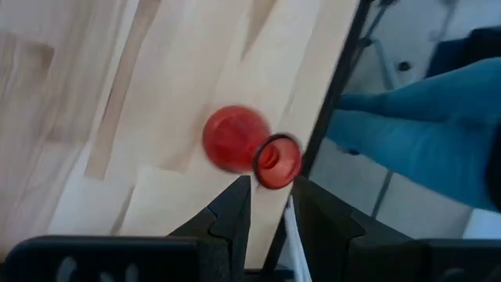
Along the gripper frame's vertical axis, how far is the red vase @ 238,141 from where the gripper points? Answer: down by 2.2 centimetres
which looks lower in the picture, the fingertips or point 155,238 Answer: point 155,238
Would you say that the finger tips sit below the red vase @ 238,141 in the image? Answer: yes
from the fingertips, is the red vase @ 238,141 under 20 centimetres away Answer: yes
